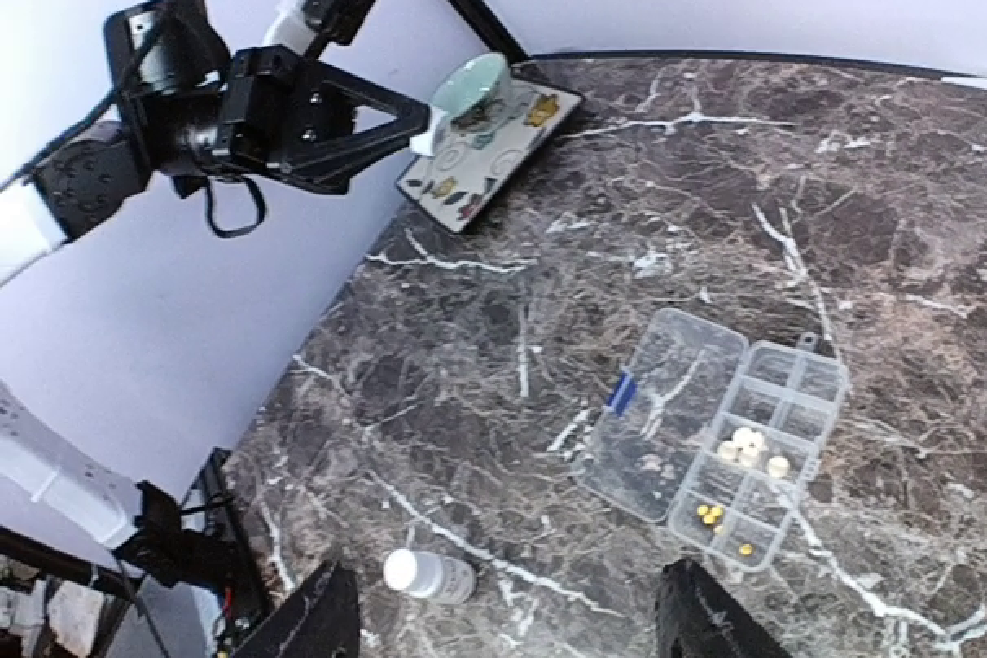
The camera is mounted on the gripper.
Along the tool axis, the lid at 649,432 sits beyond the tool tip by 22.0 cm.
Along the tool axis, the small white bottle sits beyond the tool tip by 16.0 cm.
Relative to the gripper, the small white bottle is on the left.
The left-right offset of the lid at 649,432 with respect to the end effector is 9.2 cm right.
